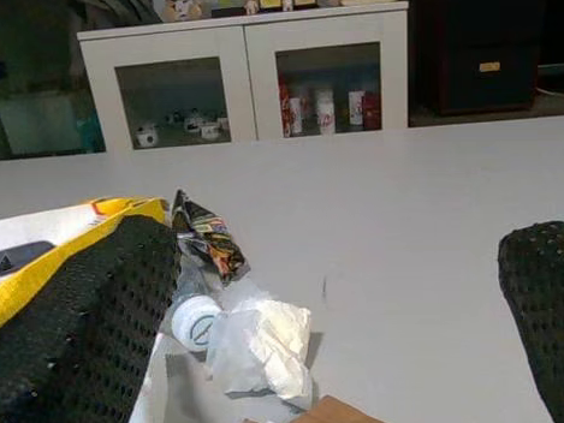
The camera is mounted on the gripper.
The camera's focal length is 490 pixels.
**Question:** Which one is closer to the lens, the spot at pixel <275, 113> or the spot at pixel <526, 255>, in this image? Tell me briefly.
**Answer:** Should be the spot at pixel <526, 255>.

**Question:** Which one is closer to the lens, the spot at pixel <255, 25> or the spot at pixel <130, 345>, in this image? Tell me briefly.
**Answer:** Should be the spot at pixel <130, 345>.

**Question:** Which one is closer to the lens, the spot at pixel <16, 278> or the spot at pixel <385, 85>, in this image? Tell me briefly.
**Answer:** Should be the spot at pixel <16, 278>.

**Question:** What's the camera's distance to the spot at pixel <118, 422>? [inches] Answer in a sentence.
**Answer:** That's 3.2 in.

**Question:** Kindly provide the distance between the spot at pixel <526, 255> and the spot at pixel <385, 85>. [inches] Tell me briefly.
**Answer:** 42.2 in or so.

